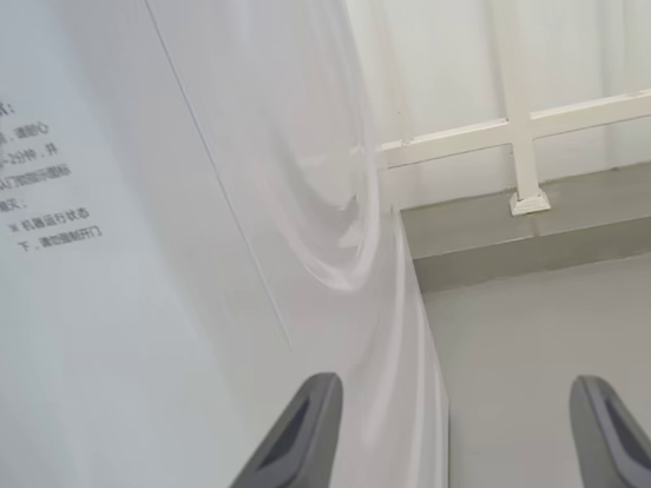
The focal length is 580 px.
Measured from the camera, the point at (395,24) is 1099 mm away.
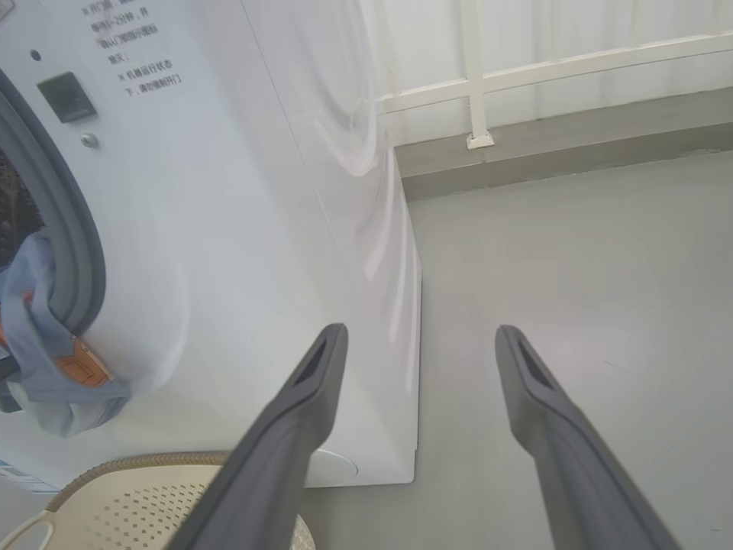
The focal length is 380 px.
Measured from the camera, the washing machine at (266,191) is 218 mm away.
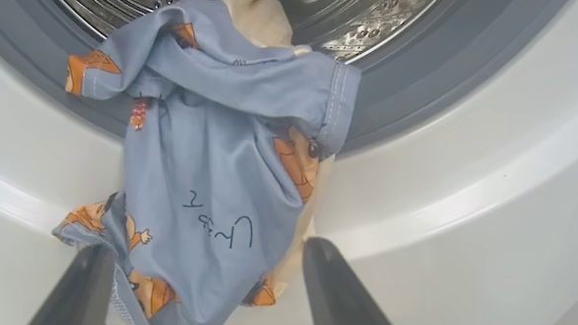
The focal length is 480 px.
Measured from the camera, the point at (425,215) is 339 mm away.
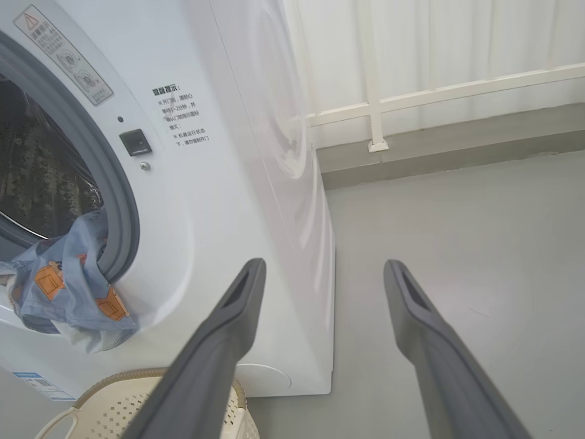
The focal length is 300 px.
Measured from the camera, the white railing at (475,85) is 1044 mm away.
